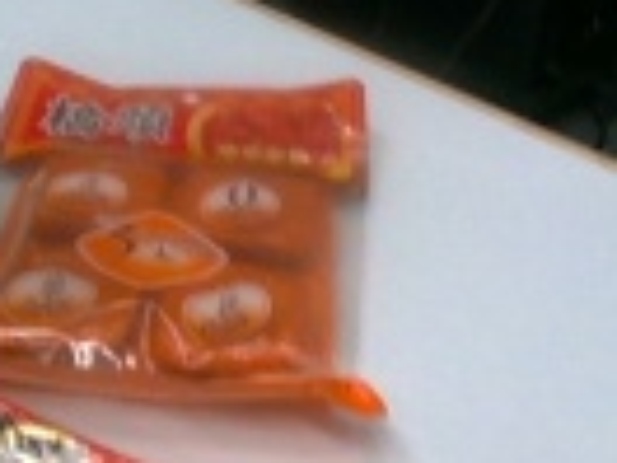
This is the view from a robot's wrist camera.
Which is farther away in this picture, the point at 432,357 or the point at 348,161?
The point at 348,161.

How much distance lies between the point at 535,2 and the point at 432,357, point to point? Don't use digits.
One thousand three hundred ninety-three millimetres.

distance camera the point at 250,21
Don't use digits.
Six hundred seventy-five millimetres.

